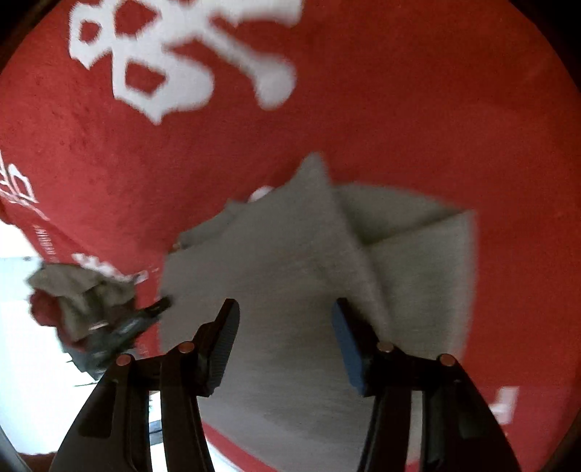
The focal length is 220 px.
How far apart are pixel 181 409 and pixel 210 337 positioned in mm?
40

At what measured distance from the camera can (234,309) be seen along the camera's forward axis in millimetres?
112

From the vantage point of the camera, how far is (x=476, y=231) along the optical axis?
0.098m

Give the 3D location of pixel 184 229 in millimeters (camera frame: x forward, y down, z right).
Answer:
(289, -11, -148)

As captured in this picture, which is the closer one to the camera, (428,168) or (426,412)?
(426,412)

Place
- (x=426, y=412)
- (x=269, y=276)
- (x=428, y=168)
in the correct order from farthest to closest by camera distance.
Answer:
(x=269, y=276), (x=428, y=168), (x=426, y=412)

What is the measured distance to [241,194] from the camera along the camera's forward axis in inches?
8.48

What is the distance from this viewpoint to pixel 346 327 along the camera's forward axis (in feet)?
0.311

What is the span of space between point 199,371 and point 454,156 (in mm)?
177

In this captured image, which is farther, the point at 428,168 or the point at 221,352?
the point at 428,168

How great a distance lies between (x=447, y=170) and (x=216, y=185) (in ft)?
0.623

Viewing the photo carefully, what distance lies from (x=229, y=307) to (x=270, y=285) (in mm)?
56

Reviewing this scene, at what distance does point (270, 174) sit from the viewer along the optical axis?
0.187 metres

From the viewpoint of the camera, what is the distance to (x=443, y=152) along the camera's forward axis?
0.369 feet

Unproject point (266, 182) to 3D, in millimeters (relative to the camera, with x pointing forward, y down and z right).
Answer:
(199, -49, -21)

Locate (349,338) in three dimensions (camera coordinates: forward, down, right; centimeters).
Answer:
(8.8, 4.5, 2.6)

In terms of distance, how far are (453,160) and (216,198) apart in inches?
8.37

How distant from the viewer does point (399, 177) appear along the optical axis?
131 mm

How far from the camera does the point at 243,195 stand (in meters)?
0.217

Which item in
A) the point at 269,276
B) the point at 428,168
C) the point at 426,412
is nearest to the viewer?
the point at 426,412

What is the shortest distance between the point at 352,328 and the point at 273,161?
0.444 ft

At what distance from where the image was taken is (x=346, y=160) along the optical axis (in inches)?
6.09

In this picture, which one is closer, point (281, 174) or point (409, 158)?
point (409, 158)
